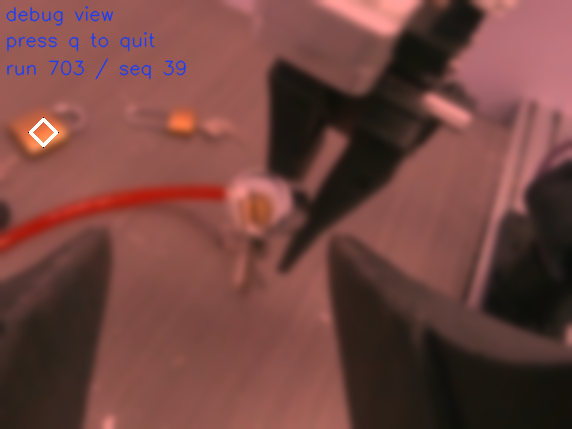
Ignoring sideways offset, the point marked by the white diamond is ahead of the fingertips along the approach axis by 27.6 centimeters.
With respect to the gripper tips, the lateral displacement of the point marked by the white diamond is 17.0 centimeters left.
